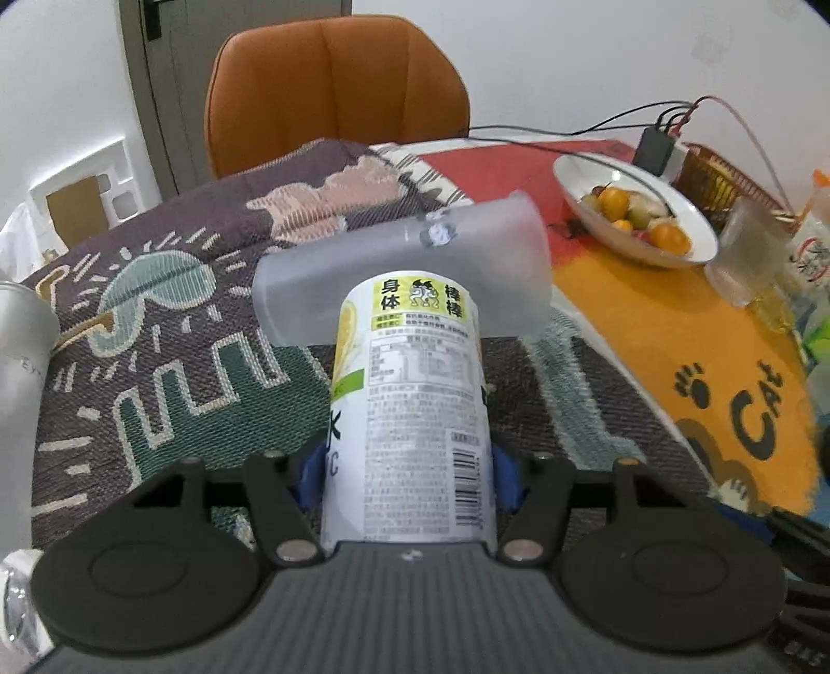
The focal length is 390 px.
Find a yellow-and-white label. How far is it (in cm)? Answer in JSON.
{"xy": [410, 405], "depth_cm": 11.5}
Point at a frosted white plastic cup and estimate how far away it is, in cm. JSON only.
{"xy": [385, 249], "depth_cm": 18.9}
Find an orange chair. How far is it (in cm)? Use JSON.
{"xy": [337, 83], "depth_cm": 54.6}
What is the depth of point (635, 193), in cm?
36.0
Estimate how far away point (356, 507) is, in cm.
10.0
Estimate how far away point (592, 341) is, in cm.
22.3
